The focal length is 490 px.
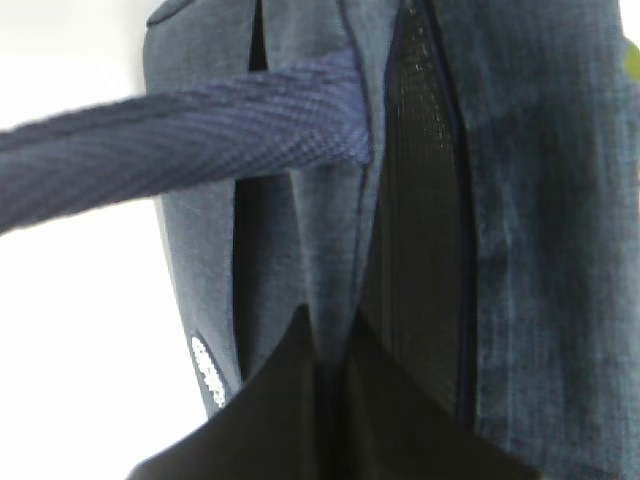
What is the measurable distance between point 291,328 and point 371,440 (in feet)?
0.14

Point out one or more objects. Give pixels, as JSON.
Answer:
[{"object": "handle", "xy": [201, 140]}]

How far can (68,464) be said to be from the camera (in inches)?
12.50

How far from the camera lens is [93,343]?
310mm

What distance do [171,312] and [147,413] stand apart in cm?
7.0

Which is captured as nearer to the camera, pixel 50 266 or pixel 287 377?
pixel 287 377

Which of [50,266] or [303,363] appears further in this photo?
[50,266]

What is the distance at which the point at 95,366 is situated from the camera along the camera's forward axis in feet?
1.03

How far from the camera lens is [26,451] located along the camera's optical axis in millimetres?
308

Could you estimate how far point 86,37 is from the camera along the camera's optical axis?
0.28 metres

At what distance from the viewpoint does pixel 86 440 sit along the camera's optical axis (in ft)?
1.04

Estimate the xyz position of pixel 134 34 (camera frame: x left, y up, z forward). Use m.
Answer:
(0.108, 0.110, 0.288)

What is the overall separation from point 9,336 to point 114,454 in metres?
0.10

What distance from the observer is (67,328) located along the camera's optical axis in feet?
1.00

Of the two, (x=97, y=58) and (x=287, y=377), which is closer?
(x=287, y=377)

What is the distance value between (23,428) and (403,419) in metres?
0.32

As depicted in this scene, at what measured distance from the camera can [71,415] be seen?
0.31 metres

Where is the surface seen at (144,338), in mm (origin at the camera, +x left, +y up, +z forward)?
(113, -74, 319)
